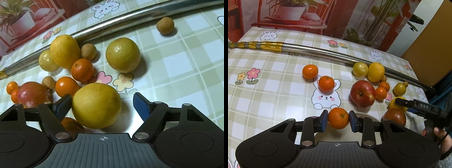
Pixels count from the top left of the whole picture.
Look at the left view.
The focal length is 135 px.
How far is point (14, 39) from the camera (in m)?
0.660
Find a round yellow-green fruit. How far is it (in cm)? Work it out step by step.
Location: (123, 55)
Edges: (111, 42), (136, 68)
Size in the image = sqrt((136 - 111)^2 + (68 - 42)^2) = 36 px
True size ≈ 4.8 cm
Distance = focal length * true size / size in the image = 135 * 4.8 / 36 = 18.0 cm
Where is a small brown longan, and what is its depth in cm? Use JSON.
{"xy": [165, 25], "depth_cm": 18.4}
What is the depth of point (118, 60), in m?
0.172
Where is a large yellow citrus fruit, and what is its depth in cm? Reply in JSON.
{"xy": [96, 105], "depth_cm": 11.6}
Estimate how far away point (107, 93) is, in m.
0.124
